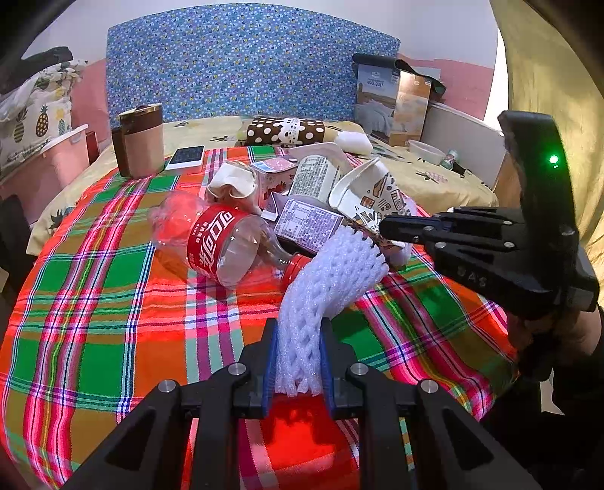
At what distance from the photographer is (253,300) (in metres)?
0.178

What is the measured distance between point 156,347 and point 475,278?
0.198m

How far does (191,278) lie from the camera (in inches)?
7.40

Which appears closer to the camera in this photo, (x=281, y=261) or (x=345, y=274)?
(x=345, y=274)

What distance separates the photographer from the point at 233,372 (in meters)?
0.072

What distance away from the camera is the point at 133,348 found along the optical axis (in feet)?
0.420

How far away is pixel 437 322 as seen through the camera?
0.588 ft

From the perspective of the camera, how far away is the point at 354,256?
130 millimetres

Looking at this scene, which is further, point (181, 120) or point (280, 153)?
point (181, 120)

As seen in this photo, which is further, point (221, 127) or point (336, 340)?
point (221, 127)

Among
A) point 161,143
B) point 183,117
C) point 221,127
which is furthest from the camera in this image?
point 183,117

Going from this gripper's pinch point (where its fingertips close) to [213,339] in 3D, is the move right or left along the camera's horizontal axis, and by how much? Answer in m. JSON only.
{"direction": "left", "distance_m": 0.060}

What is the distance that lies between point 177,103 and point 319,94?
901 mm

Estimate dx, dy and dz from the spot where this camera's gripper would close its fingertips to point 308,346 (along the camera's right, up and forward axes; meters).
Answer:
(0.004, 0.000, -0.034)

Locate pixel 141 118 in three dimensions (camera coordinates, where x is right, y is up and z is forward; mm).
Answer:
(-267, 248, 266)

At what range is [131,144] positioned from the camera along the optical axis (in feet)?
0.940

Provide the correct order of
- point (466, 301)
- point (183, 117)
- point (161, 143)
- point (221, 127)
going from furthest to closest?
point (183, 117)
point (221, 127)
point (161, 143)
point (466, 301)

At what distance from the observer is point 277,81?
109.4 centimetres

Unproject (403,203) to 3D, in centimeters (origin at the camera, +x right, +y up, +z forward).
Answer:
(9.5, 5.6, 19.5)

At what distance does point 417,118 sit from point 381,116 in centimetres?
24.6

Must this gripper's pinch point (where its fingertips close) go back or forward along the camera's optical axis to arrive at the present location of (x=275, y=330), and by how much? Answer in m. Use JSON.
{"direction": "back", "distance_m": 0.028}

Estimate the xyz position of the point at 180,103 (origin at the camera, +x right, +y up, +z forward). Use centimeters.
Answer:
(-70.7, 95.7, 99.7)

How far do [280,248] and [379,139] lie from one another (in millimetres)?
1396

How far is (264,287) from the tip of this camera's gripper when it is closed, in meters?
0.063

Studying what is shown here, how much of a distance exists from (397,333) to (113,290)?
25.0cm

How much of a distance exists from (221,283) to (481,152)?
4.654 ft

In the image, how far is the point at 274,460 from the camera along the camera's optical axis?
0.090m
